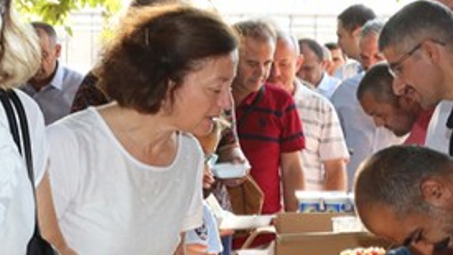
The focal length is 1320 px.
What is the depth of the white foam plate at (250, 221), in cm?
528.1
